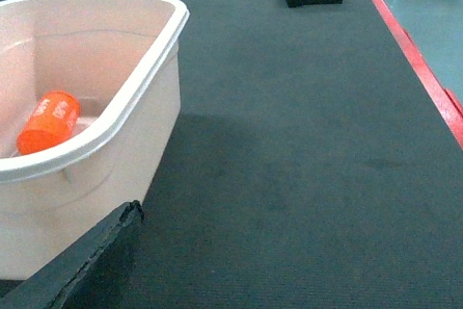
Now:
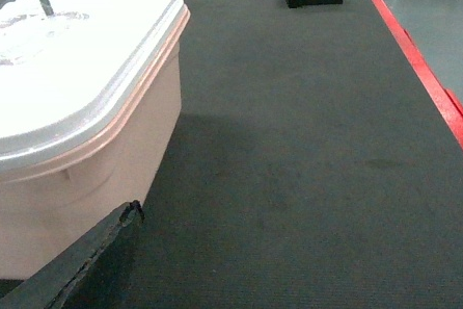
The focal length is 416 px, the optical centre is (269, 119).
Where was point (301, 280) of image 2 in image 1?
[300, 280]
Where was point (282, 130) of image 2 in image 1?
[282, 130]
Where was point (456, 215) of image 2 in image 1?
[455, 216]
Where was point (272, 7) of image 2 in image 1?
[272, 7]
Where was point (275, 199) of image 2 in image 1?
[274, 199]
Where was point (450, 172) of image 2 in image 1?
[449, 172]
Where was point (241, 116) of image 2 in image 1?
[240, 115]
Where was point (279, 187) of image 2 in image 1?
[278, 187]
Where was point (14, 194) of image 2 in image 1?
[11, 194]
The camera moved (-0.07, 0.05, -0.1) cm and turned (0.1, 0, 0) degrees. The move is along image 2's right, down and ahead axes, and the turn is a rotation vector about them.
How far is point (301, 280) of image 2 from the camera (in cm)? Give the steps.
Match in image 1: (300, 280)
Lens distortion: small
Corrected for the turn = (300, 280) rotated by (-0.1, 0, 0) degrees = (300, 281)
Shift in x = 300 - 301 = -1 px, too small to triangulate
Depth by eye ≈ 34.4 cm
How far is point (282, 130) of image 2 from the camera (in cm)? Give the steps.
Match in image 1: (282, 130)
Lens distortion: small
Corrected for the turn = (282, 130) rotated by (-0.1, 0, 0) degrees = (282, 131)
Shift in y = 131 - 130 = 1 px, too small to triangulate
Depth by eye ≈ 53.4 cm
